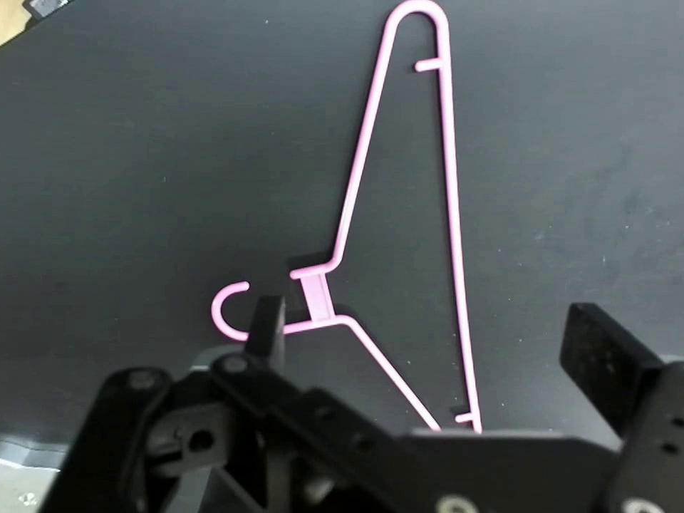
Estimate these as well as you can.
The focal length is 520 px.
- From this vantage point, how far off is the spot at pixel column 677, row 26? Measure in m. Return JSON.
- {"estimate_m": 0.329}
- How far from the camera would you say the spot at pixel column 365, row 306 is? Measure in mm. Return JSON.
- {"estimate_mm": 418}
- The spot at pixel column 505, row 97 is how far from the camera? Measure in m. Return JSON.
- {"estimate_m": 0.344}
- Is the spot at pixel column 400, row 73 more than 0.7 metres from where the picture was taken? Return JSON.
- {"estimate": false}
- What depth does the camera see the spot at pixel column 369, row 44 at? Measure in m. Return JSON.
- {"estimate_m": 0.325}
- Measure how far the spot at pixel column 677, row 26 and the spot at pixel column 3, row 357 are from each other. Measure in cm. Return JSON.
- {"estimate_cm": 55.0}
